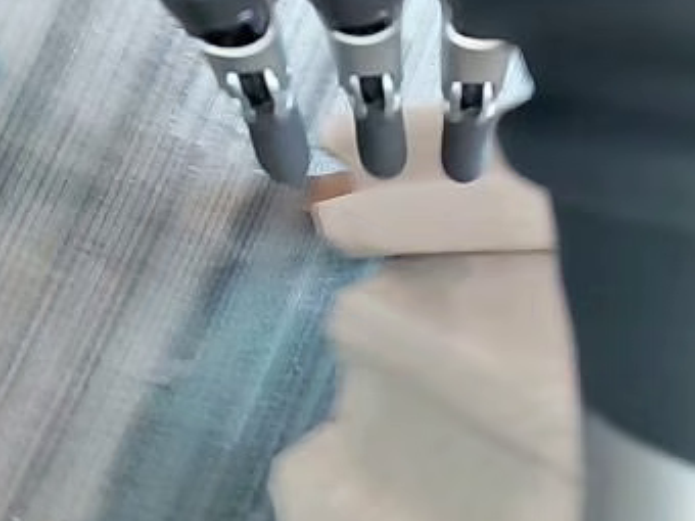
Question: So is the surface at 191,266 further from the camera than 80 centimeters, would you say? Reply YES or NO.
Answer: NO

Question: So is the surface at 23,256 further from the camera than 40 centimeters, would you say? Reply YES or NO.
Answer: YES

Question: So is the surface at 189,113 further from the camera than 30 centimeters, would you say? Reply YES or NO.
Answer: YES

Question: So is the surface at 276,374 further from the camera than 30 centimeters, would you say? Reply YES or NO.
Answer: YES

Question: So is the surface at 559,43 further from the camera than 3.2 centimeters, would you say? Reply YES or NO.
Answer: YES

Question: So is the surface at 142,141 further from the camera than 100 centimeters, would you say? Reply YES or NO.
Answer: NO

